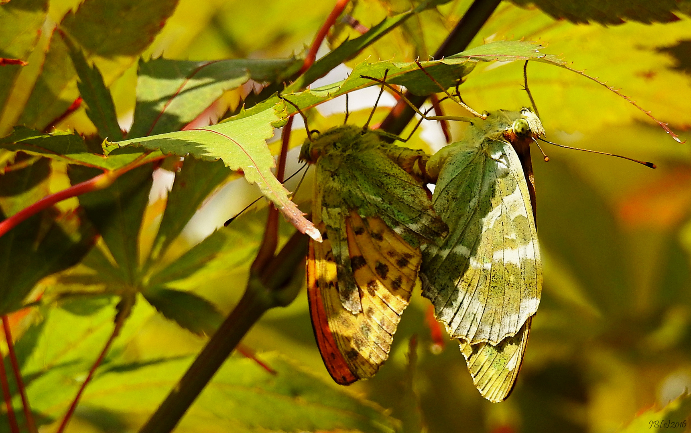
The longest side of the butterfly at x=487, y=247 is approximately 4.1 cm.
Of the mating butterfly pair at x=425, y=245 and the leaf with jagged edge at x=412, y=74, the one in front from the camera's view is the leaf with jagged edge.
The width of the mating butterfly pair at x=425, y=245 is 3.3 cm.
The real width of the butterfly at x=487, y=247 is roughly 1.6 cm.
